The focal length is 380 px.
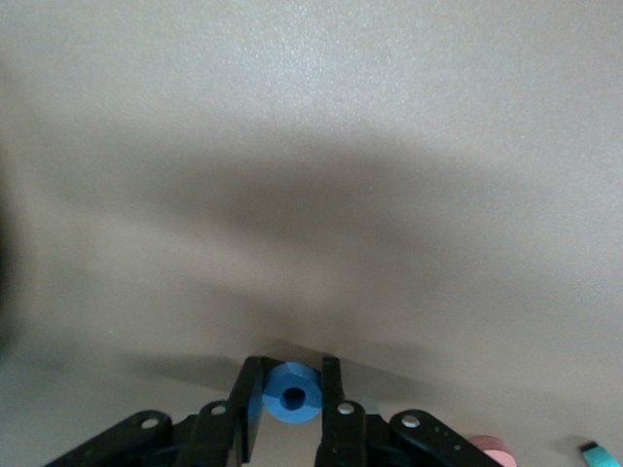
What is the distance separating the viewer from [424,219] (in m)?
0.138

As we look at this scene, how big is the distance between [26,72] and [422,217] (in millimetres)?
145

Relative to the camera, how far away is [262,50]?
0.402ft

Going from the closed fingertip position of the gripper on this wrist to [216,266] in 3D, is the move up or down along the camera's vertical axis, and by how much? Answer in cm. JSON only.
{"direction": "up", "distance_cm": 5.1}

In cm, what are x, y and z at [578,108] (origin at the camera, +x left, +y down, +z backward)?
(-9.0, -4.4, -12.7)

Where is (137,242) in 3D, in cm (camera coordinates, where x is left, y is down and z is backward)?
(6.7, 0.2, -14.2)

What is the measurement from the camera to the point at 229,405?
0.395ft

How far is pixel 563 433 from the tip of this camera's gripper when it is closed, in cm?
12.3

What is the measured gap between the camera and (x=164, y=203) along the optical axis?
5.41 inches

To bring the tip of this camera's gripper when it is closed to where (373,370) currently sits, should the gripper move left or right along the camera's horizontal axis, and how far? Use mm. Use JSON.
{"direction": "right", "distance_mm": 35}

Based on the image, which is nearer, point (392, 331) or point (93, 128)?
point (93, 128)

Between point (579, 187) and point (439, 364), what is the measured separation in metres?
0.086

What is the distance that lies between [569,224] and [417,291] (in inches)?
2.40

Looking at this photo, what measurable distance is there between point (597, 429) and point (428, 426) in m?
0.114

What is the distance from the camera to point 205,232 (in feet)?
0.461

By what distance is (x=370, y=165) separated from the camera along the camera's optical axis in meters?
0.133

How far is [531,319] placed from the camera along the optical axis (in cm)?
15.0

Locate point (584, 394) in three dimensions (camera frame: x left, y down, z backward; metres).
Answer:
(-0.116, 0.067, -0.160)

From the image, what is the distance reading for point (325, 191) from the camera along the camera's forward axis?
0.136 metres

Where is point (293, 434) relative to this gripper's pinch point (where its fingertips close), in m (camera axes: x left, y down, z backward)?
(-0.001, 0.025, -0.003)

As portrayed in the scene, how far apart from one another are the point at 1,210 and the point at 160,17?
9.1 centimetres

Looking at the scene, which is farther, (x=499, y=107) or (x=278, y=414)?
(x=278, y=414)

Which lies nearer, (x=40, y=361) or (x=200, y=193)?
(x=200, y=193)

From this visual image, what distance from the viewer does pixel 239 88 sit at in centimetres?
12.6
